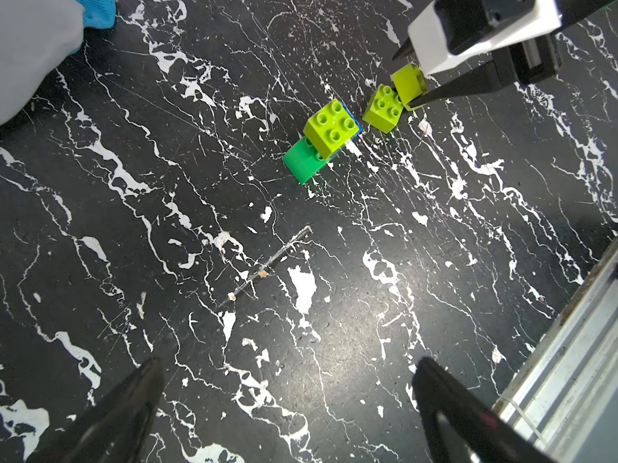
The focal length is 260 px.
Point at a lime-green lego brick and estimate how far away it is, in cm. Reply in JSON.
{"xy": [382, 113], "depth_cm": 26.2}
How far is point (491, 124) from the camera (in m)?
0.307
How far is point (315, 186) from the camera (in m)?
0.260
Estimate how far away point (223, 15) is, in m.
0.264
